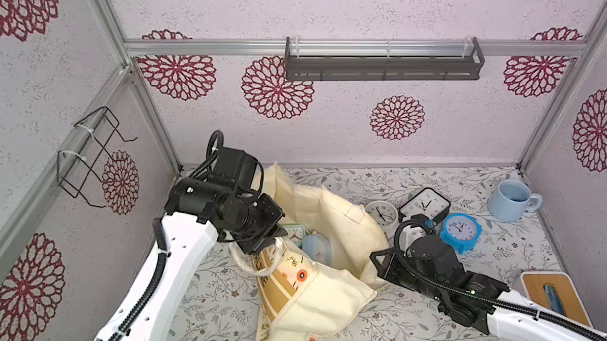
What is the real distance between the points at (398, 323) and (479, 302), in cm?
37.2
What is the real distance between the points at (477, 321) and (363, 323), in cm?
37.9
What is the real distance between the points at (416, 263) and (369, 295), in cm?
12.2
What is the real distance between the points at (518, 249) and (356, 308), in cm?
57.9
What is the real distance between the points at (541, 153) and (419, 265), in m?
0.830
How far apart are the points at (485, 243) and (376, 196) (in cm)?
34.7
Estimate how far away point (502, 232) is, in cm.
107.2
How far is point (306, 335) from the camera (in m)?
0.828
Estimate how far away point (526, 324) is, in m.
0.515
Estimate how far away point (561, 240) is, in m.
1.105
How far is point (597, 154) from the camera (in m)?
0.954
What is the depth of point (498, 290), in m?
0.570
